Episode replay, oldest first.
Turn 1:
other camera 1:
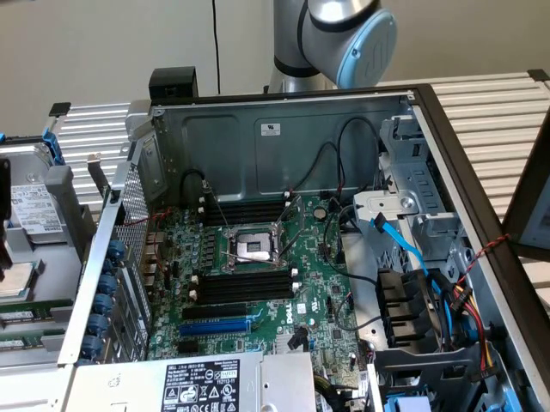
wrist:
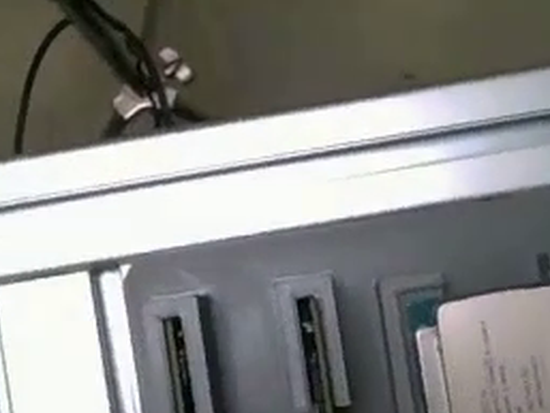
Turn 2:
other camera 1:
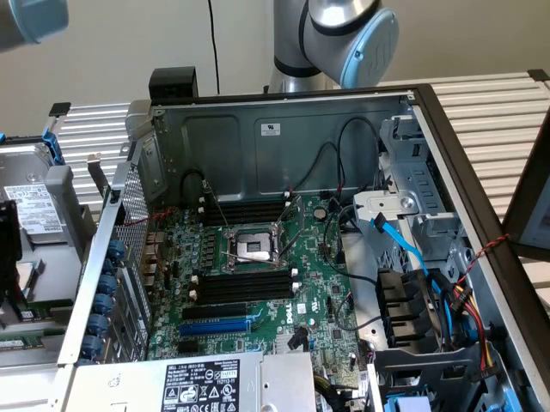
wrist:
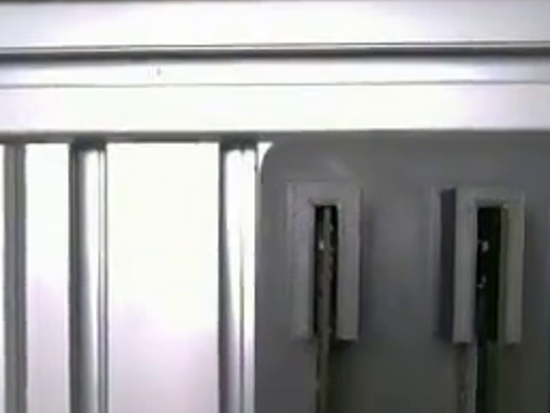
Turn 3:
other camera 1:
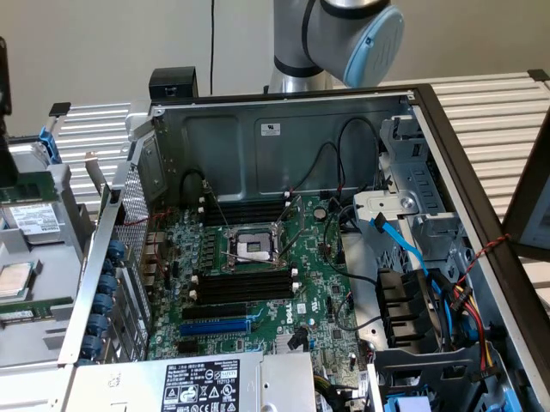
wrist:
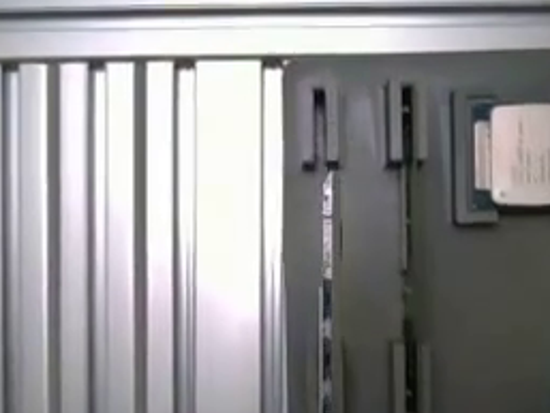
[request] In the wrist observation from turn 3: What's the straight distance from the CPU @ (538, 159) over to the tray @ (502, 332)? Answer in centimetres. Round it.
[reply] about 7 centimeters
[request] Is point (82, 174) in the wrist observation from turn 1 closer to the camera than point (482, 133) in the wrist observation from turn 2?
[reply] no
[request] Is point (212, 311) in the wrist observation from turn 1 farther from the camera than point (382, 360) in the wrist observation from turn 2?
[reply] yes
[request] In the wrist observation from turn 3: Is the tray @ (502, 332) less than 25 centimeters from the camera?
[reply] no
